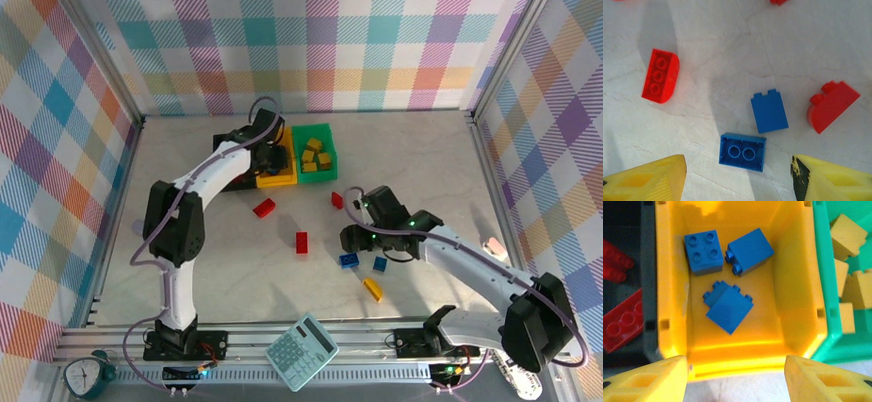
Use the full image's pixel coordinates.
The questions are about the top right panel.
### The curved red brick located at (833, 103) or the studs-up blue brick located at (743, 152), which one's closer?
curved red brick

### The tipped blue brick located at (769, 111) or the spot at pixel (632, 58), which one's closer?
tipped blue brick located at (769, 111)

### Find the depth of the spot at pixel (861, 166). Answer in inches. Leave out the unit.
6.4

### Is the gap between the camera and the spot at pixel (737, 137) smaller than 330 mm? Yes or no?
Yes.

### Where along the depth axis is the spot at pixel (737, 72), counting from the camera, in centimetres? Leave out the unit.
19.7

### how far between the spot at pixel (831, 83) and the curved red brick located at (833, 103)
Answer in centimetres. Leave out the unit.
2.1

